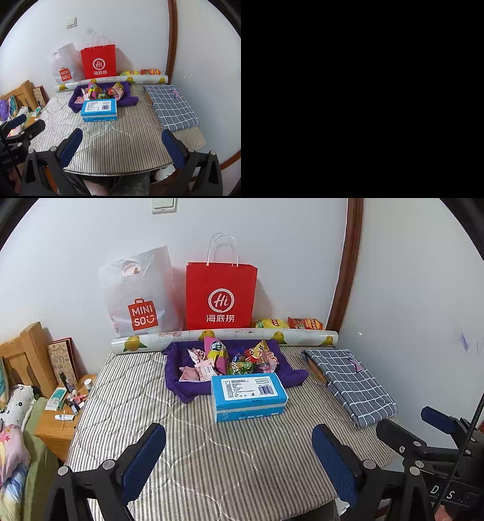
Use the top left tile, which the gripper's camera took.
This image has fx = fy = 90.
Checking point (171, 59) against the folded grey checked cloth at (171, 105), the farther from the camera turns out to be point (171, 59).
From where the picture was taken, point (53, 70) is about 52.1 cm away.
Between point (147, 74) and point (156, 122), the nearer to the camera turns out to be point (156, 122).
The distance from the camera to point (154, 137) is 33.8 cm.
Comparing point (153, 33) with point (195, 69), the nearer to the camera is point (195, 69).
